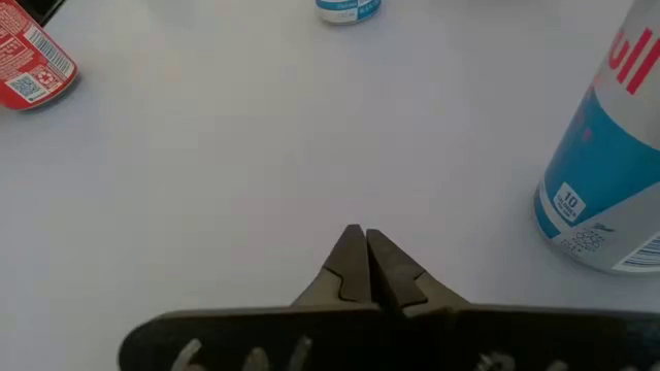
Is more or less of the slim blue-and-silver can seen at (596,196) found on the photo's left half than on its right half?
a: less
b: more
Answer: a
If this image were projected onto a thin screen and watched from in front of the screen, would the slim blue-and-silver can seen at (596,196) appear to the right or left of the red can seen at (37,67)?
a: right
b: left
Answer: a
Which of the red can seen at (37,67) or the slim blue-and-silver can seen at (596,196) sits with a smaller gap to the image's upper border?
a: the red can
b: the slim blue-and-silver can
Answer: a
Suppose a camera move to centre the red can seen at (37,67) is too large. Which side of centre will the red can seen at (37,67) end up on, left or right?
a: left
b: right
Answer: b
A robot reported the red can seen at (37,67) as the more distant object compared with the slim blue-and-silver can seen at (596,196). Was that report accurate?
a: yes
b: no
Answer: a
